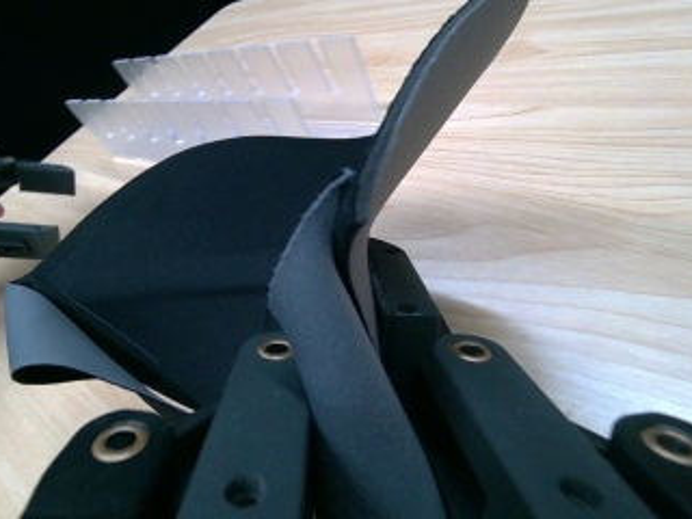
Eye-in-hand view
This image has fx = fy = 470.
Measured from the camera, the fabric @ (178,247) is 19.1 centimetres away.
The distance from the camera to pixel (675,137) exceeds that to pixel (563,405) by 6.1 centimetres.
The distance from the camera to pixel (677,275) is 19.4 centimetres.
